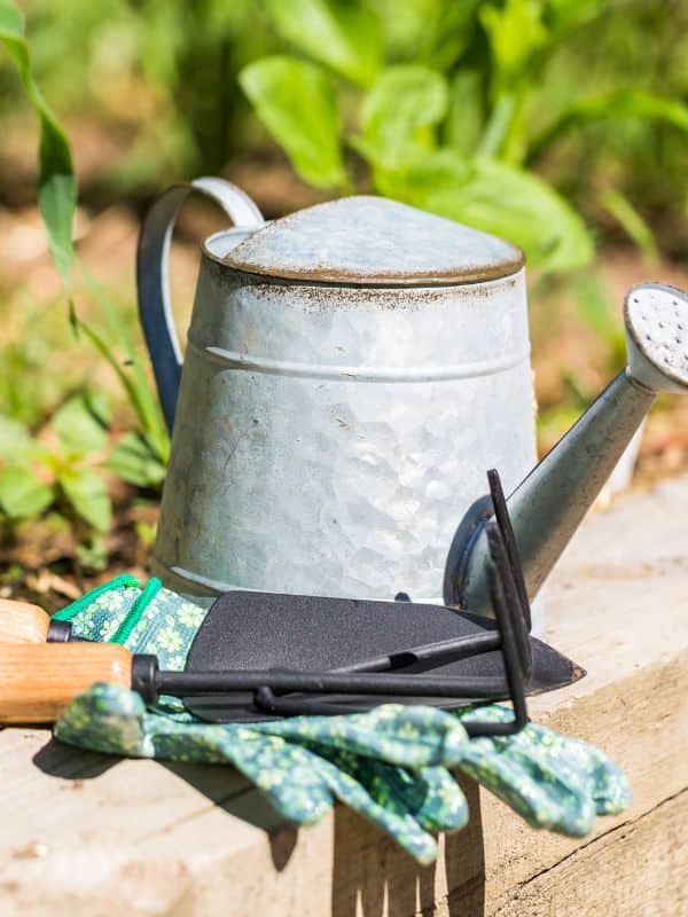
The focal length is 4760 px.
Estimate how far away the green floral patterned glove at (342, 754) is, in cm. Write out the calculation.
Opposite edges: (54, 614), (620, 812)
True span ≈ 21.3 cm
Apparent span = sqrt((620 - 54)^2 + (812 - 614)^2) = 600 px
Depth = focal length * true span / apparent span = 4760 * 21.3 / 600 = 169.0 cm
